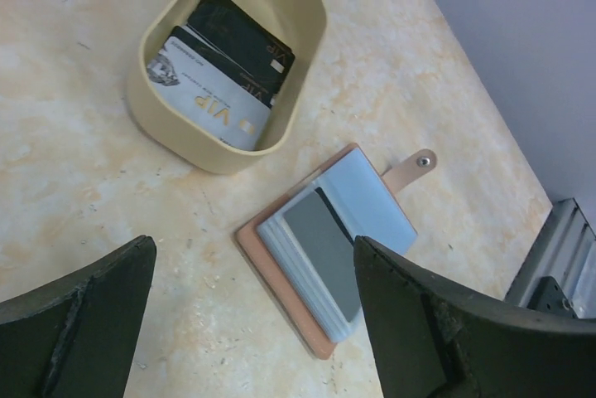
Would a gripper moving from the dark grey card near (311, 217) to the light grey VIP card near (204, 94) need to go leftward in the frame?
yes
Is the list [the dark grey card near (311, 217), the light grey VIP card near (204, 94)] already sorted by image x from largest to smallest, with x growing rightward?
yes
